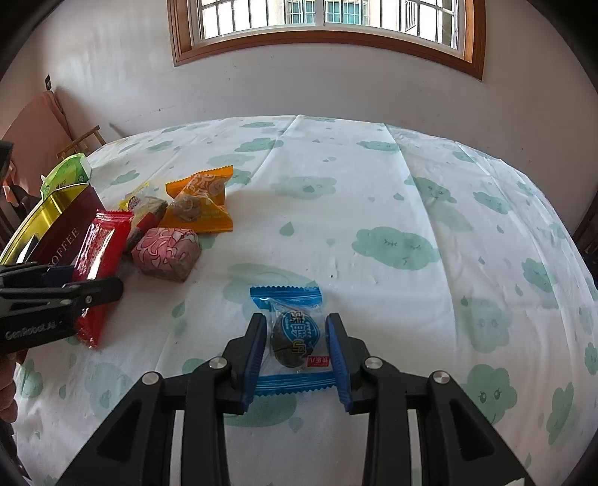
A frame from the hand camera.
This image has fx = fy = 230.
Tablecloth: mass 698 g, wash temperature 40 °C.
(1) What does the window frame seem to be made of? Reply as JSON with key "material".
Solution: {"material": "wood"}
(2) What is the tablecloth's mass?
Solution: The tablecloth's mass is 698 g.
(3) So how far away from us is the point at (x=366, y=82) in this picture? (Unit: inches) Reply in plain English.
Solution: Seen from the camera, the point at (x=366, y=82) lies at a depth of 29.7 inches.
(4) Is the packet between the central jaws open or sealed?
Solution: The packet looks sealed.
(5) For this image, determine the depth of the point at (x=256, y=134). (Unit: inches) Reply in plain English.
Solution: The camera's distance to the point at (x=256, y=134) comes out to 13.2 inches.
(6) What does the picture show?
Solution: A gripper's black jaws reach around a small wrapped item on a cloth-covered table, with more wrapped items and another gripper at the left.
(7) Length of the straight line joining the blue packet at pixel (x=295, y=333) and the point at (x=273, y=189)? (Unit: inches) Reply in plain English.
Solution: The vector from the blue packet at pixel (x=295, y=333) to the point at (x=273, y=189) has a length of 6.1 inches.
